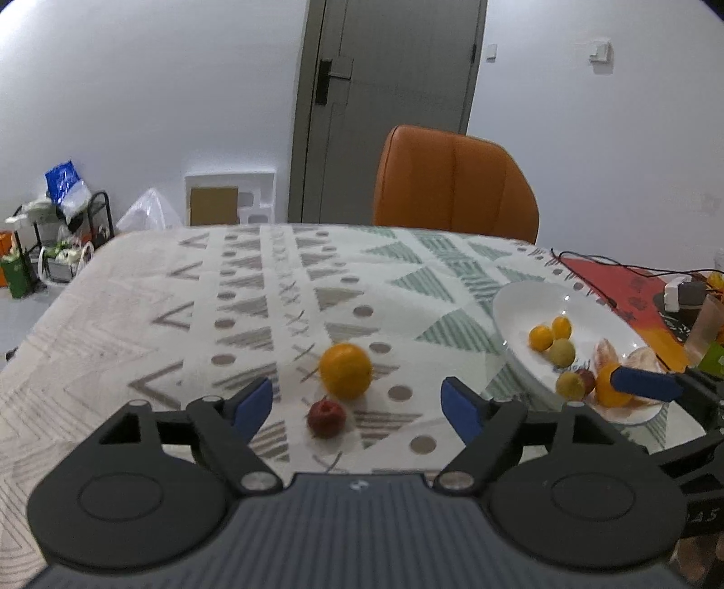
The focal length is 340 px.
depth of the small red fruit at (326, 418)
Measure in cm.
roughly 19.8 centimeters

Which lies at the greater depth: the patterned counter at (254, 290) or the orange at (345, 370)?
the patterned counter

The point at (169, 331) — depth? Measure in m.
roughly 0.256 meters

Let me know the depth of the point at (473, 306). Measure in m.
roughly 0.350 meters

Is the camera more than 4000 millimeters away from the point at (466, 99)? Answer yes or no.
no

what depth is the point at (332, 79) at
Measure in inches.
roughly 52.4 inches

